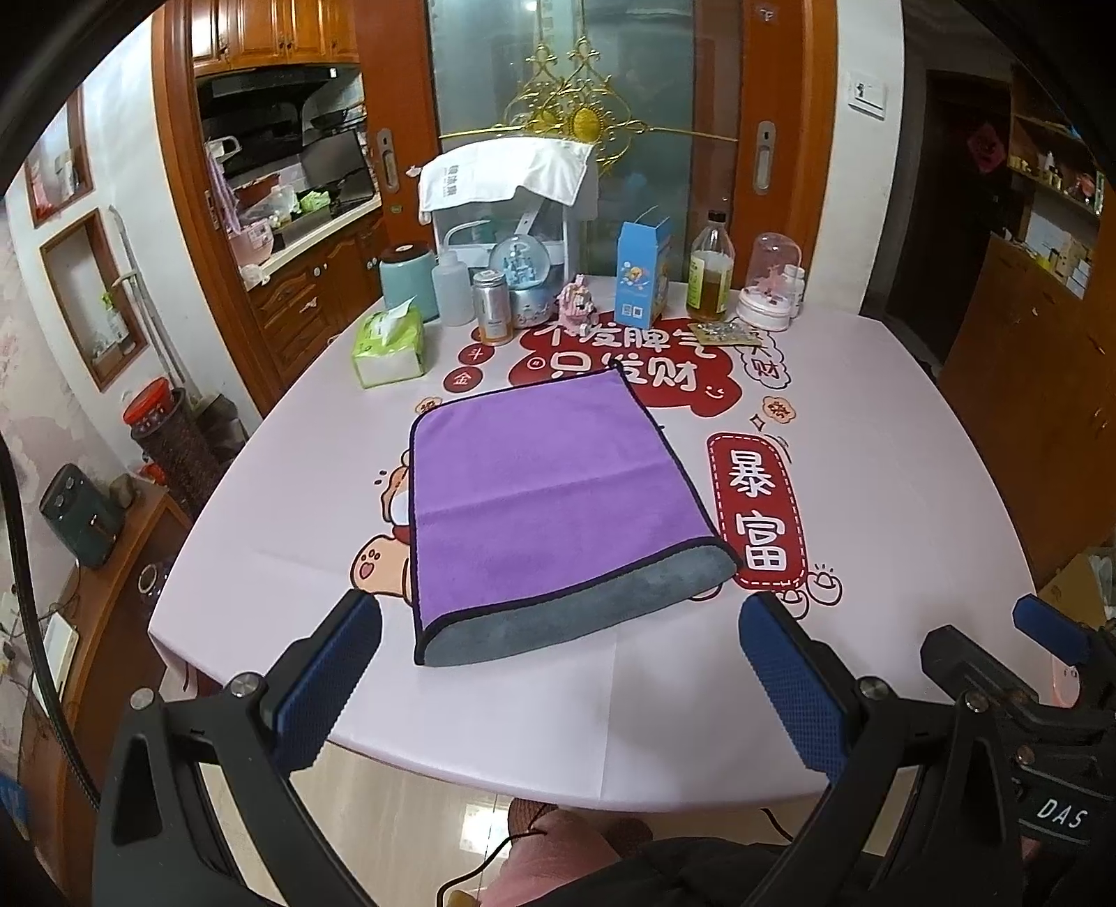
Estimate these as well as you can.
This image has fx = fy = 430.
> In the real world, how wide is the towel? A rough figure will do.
I'd estimate 12 in.
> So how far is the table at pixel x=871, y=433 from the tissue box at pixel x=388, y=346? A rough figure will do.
Just about 28 in.
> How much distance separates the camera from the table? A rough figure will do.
I'd estimate 19 in.
